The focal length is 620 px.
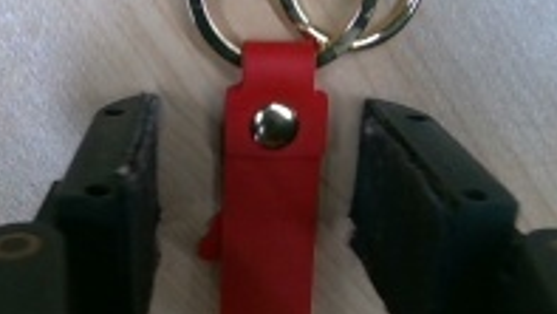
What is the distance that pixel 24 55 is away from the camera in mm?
98

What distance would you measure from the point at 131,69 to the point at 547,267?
2.66 inches

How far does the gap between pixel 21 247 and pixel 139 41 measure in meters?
0.046

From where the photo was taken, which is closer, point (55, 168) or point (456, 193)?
point (456, 193)

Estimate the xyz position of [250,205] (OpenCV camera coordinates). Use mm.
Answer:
(-5, 8, 104)

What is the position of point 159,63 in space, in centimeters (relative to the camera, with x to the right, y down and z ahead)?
(-2.0, -1.6, 10.1)

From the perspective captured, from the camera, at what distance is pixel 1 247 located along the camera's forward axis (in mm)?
64

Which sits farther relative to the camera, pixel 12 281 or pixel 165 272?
pixel 165 272

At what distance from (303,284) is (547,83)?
0.054 metres

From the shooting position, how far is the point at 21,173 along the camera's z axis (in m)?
0.105

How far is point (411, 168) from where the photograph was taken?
78 mm

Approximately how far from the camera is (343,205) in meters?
0.114

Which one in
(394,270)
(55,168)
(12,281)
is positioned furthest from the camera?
(55,168)

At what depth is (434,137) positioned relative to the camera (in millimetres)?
84

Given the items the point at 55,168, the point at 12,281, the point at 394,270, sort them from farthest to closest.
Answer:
the point at 55,168
the point at 394,270
the point at 12,281

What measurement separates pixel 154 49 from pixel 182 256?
3.8cm

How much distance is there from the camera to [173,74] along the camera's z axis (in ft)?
0.335

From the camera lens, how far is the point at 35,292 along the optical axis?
5.8 centimetres

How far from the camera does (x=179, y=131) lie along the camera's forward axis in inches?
4.15

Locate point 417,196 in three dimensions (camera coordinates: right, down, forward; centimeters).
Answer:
(1.6, 0.5, 7.6)

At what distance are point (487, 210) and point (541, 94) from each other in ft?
0.162

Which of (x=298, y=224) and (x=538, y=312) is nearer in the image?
(x=538, y=312)

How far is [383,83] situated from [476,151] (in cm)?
2.1
